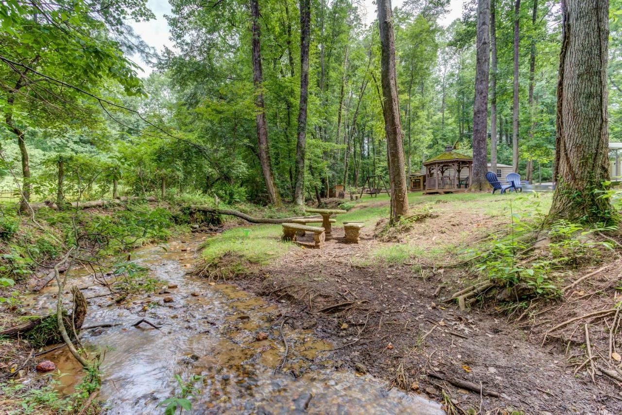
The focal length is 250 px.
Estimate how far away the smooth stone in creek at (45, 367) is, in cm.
223.0
